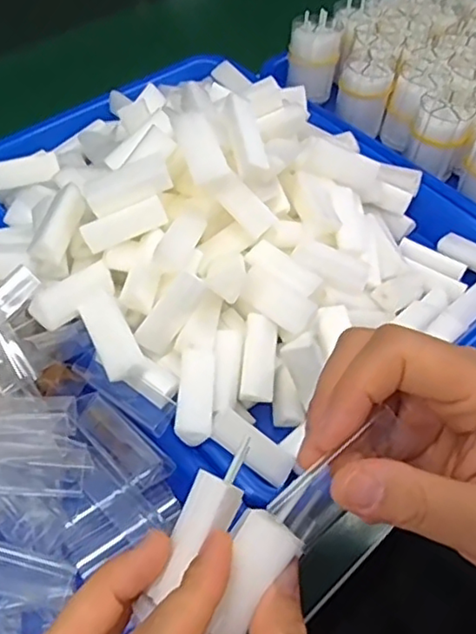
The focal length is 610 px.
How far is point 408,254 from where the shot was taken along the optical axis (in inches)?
15.88

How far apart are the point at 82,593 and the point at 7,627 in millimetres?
91

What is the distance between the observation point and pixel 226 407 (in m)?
0.308

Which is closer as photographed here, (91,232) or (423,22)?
(91,232)

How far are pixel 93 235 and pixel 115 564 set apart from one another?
0.587ft

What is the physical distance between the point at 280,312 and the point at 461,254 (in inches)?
6.01

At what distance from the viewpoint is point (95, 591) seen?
19.6 cm

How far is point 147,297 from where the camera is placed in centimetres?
31.4

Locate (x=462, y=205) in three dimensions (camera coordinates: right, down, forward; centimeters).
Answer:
(15.4, -7.7, 42.2)

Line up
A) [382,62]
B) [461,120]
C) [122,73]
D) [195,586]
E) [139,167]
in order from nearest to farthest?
[195,586]
[139,167]
[461,120]
[382,62]
[122,73]

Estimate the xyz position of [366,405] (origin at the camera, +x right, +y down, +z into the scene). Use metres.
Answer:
(0.042, 0.029, 0.202)

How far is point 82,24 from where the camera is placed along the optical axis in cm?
86.6

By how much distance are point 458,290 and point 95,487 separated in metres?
0.248

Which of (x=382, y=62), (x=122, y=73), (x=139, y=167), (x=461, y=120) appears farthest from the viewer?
(x=122, y=73)

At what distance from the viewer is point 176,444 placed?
0.303m

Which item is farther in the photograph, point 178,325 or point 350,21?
point 350,21

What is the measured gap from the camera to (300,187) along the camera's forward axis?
0.378 metres

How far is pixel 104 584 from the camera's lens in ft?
0.646

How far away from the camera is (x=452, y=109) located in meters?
0.429

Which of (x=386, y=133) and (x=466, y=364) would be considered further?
(x=386, y=133)

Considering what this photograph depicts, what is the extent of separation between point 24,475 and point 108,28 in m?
0.790

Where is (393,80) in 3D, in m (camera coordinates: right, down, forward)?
(0.118, -0.180, 0.459)

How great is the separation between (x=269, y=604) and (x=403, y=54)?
42.0 cm
